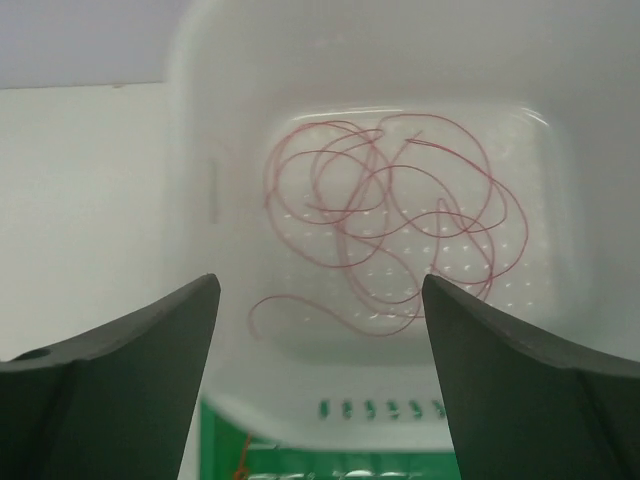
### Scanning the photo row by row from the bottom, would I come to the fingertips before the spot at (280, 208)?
Yes.

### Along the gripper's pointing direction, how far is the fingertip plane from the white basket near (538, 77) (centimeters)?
25.2 cm.

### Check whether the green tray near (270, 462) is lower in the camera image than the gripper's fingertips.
Yes.

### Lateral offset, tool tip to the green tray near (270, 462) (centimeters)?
4.1 cm to the left.

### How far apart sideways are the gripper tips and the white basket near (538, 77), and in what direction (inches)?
7.6 in to the right.

